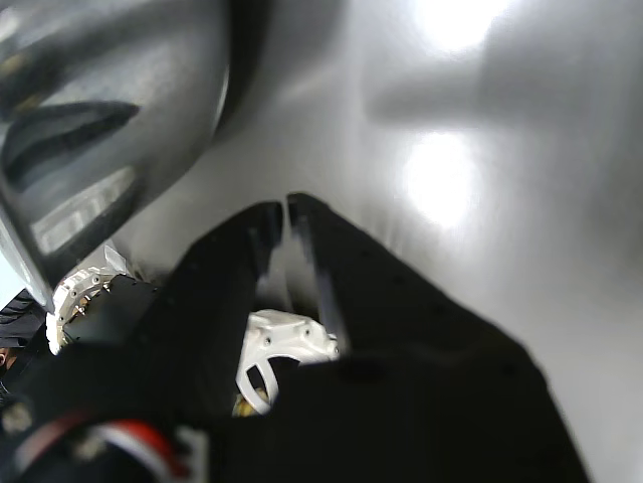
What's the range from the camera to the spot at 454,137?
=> approx. 12.1cm
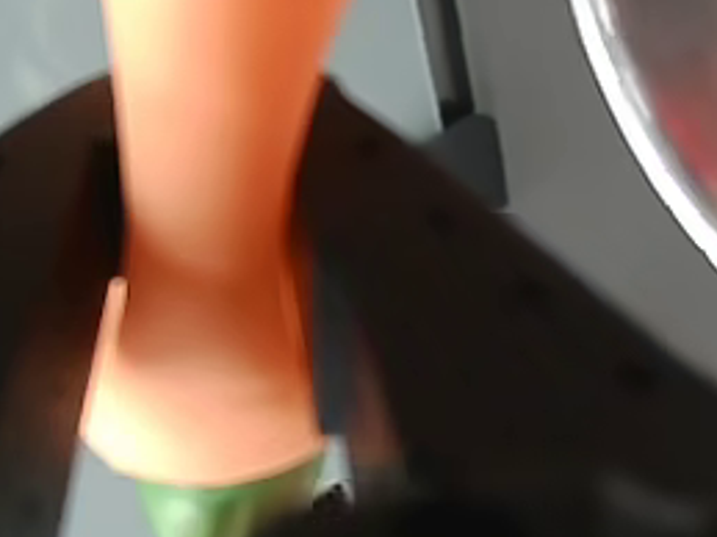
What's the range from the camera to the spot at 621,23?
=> approx. 33.9cm
